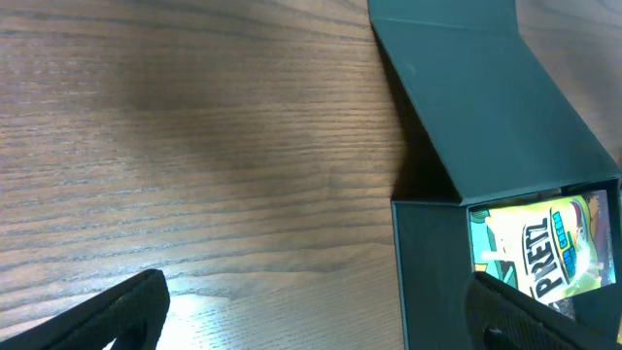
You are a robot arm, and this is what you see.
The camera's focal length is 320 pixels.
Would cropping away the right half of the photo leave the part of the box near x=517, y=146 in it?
no
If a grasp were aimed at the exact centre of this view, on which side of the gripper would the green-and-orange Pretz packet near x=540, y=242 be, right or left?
right
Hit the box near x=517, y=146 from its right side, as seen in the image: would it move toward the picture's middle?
yes
